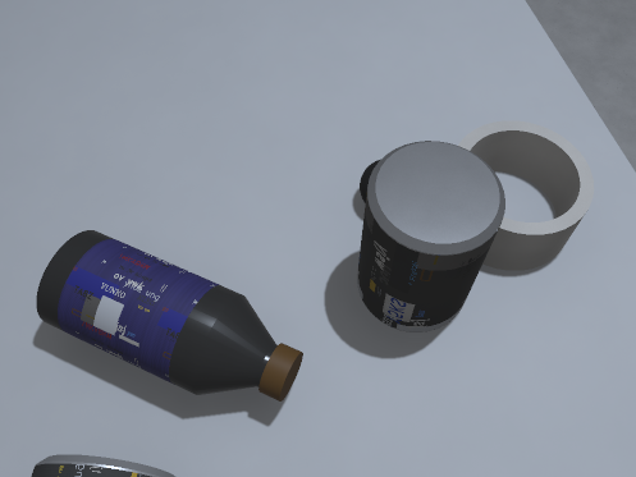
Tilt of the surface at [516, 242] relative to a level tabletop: 90 deg
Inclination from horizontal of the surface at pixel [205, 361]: 49 deg
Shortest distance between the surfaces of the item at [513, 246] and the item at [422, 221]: 8 millimetres
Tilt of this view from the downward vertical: 31 deg
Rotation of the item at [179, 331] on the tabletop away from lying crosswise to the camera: 25 deg
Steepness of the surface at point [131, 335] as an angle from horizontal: 47 deg
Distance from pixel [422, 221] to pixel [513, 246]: 111 millimetres
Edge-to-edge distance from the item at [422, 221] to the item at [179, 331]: 57 millimetres
